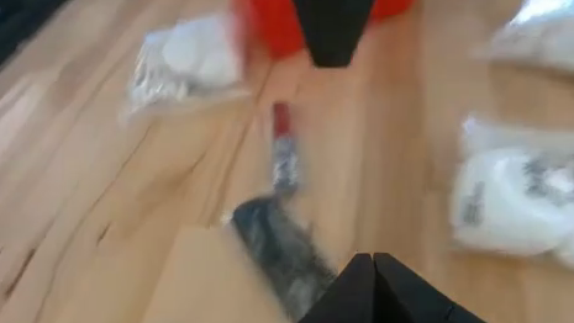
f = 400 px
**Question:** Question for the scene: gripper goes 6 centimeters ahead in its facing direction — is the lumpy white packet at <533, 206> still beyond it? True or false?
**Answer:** true

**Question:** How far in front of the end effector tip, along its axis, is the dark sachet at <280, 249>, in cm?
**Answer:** 8.8 centimeters

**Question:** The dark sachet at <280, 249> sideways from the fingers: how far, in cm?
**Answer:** left 4.2 centimeters

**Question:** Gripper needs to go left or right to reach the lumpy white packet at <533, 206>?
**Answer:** right

